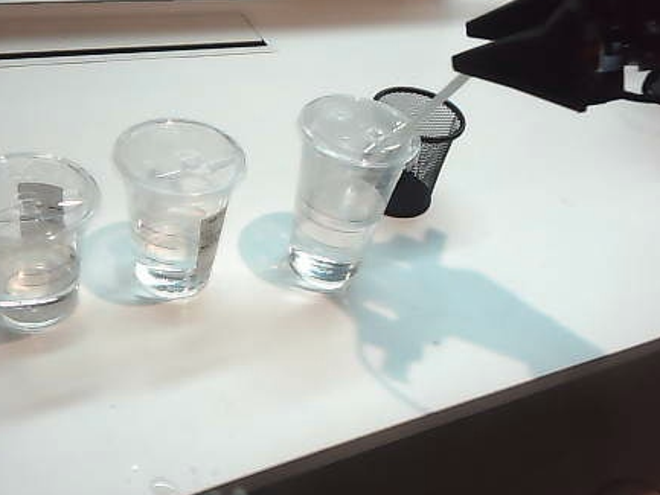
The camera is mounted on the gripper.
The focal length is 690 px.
**Question:** How much more distant from the viewpoint is pixel <572, 421> than pixel <334, 261>?
**Answer:** approx. 92.4 cm

**Question:** Is pixel <240, 346> nearer to the camera than pixel <384, 235>, or the other way round?
**Answer:** pixel <240, 346>

**Question:** Give the depth of the large coffee cup near <346, 191> relative to the camera.
**Answer:** approx. 52.9 cm

**Question:** Tell me the distance from the camera to pixel <230, 169>.
**Answer:** approx. 50.7 cm

**Question:** depth of pixel <599, 140>
**Answer:** approx. 91.2 cm

